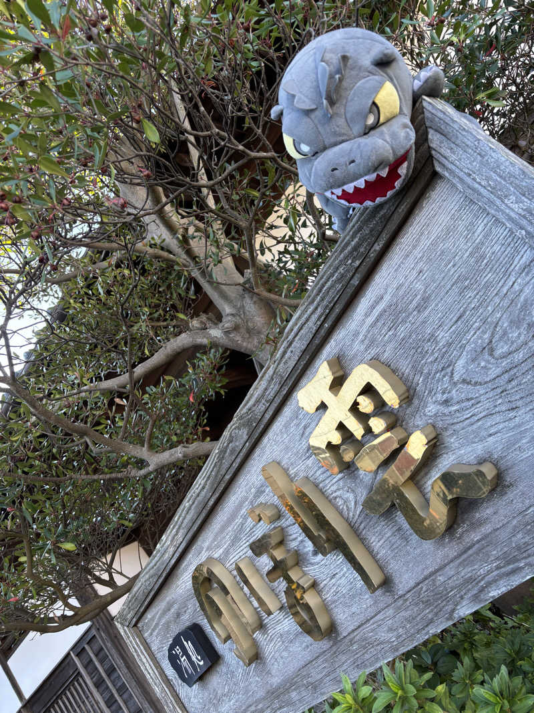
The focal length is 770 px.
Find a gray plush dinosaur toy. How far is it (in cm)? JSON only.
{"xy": [352, 117], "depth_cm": 66.6}
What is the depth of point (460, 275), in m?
0.75
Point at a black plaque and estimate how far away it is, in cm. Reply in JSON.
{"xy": [191, 653], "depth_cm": 109.9}
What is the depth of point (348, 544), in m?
0.86
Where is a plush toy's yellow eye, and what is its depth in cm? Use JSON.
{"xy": [383, 107], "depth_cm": 66.6}
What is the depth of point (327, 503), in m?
0.89
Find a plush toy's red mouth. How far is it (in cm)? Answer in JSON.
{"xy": [372, 185], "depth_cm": 70.5}
